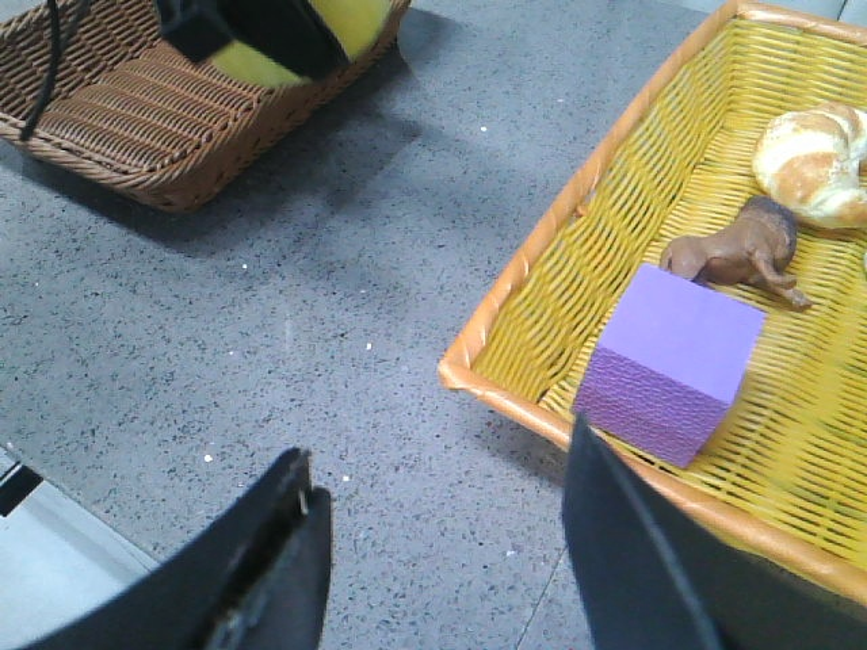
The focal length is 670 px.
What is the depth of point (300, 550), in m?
0.099
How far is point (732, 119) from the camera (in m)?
0.492
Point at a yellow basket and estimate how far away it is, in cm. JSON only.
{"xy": [542, 312], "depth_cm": 34.5}
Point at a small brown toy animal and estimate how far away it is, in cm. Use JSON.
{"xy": [738, 249], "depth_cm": 38.3}
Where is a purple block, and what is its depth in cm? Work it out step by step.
Pixel: (671, 358)
Endpoints: (631, 443), (706, 287)
Size in pixels = √((706 − 631)² + (443 − 287)²) = 173 px
Real size ≈ 8.2 cm
Depth = focal length × real size / size in pixels = 670 × 8.2 / 173 = 31.8 cm
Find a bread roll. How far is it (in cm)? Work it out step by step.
Pixel: (813, 163)
Endpoints: (809, 110), (809, 224)
Size in pixels = 224 − 110 = 114 px
Real size ≈ 7.2 cm
Depth = focal length × real size / size in pixels = 670 × 7.2 / 114 = 42.3 cm
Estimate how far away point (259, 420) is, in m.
0.361
